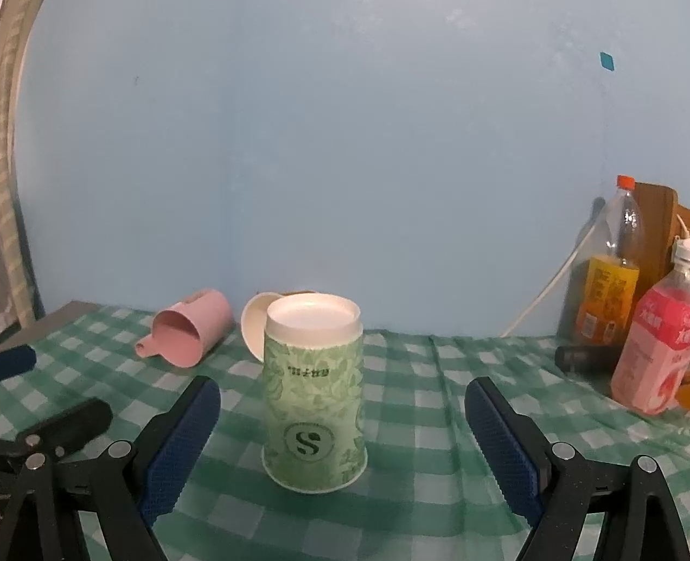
The green checked tablecloth at x=411, y=508 nearer to the lens than pixel x=306, y=176? Answer in JSON.
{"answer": true}
Which has the larger distance to the camera, pixel x=56, y=272 or the green patterned paper cup at x=312, y=395? Answer in JSON.
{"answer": "pixel x=56, y=272"}
what is distance between pixel x=121, y=236 and the green checked tablecloth at x=411, y=508
(in inches) Answer in JSON.
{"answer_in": 21.5}
Work out how far pixel x=285, y=43 is from the camera's viewpoint. (in inches) Answer in JSON.
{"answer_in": 14.4}
how far apart pixel x=448, y=240 and the green patterned paper cup at x=312, y=395
(in inches) Answer in JSON.
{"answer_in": 12.5}
